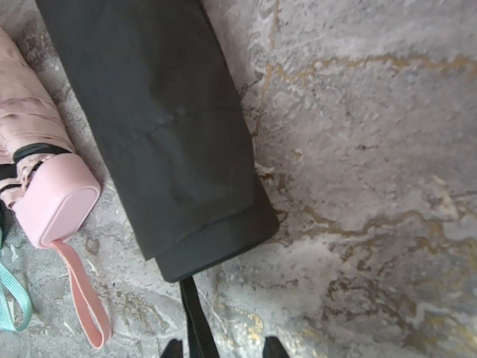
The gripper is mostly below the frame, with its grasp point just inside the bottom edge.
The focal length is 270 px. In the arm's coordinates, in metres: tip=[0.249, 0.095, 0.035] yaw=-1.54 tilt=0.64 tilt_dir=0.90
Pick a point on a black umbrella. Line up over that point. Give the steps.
Black umbrella: pixel (128, 26)
Where the gripper would land: (258, 321)
Offset right in the picture ≈ -0.035 m
Offset up in the picture ≈ 0.109 m
Picture right, in the arm's axes = (cos(yaw), sin(yaw)) = (cos(-1.54), sin(-1.54)) = (0.031, -1.000)
Picture up, in the arm's axes = (-sin(yaw), cos(yaw)) = (1.000, 0.031)
Move = offset right × picture right + offset up × picture up = -0.035 × (0.031, -1.000) + 0.109 × (1.000, 0.031) = (0.108, 0.038) m
Target = tip + move = (0.249, 0.095) + (0.108, 0.038) = (0.357, 0.133) m
Distance to move = √(0.108² + 0.038²) = 0.114 m
Lined up already (within 0.02 m)? 0.114 ≥ 0.02, so no
